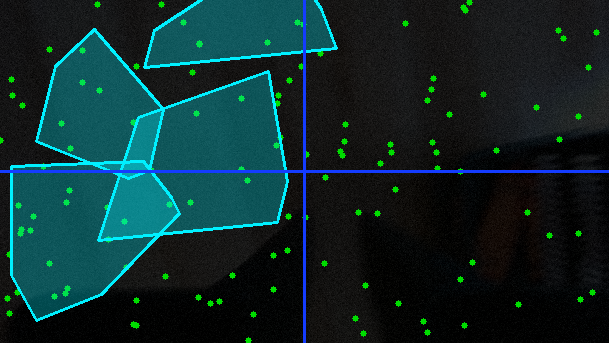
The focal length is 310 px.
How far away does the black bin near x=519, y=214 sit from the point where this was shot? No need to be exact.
234 mm.
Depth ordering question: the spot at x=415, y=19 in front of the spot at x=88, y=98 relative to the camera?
No.
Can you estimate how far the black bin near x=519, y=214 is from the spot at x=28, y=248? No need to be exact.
330 mm.
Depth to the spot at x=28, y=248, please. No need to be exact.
178 mm.
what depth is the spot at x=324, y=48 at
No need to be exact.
203 mm.
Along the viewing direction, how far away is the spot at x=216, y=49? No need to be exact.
189 mm.
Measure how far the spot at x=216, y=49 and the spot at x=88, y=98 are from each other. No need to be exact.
80 mm.
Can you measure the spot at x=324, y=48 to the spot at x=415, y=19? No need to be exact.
70 mm.
